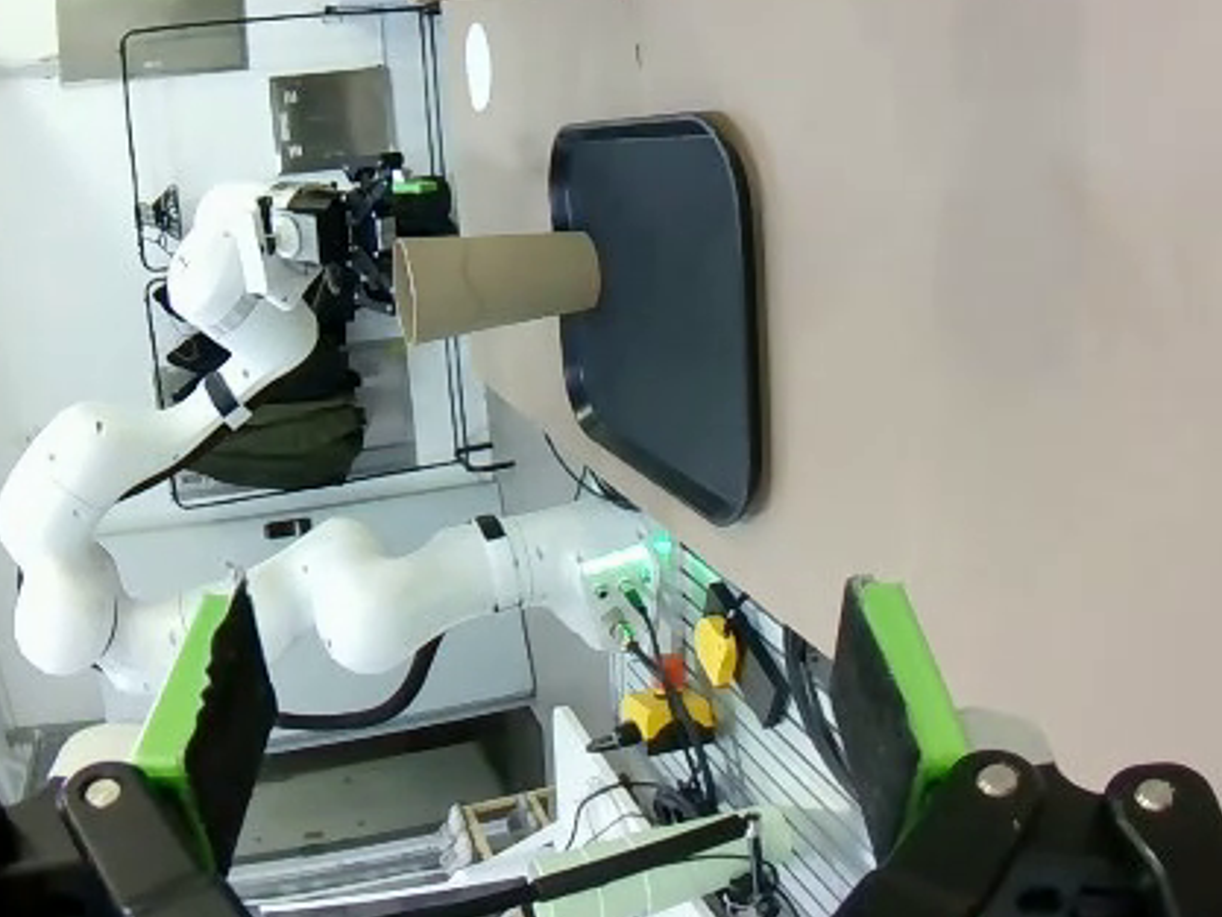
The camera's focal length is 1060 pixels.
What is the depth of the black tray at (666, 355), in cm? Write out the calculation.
Physical size ~ 26.2 cm
Edge pixels: (645, 121), (673, 492)
Apparent size = sqrt((673 - 645)**2 + (492 - 121)**2) = 372 px
Distance from the camera = focal length * physical size / apparent size = 1060 * 26.2 / 372 = 74.7 cm
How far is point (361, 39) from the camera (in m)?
4.518
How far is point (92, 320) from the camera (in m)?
4.303
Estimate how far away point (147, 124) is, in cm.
428.9
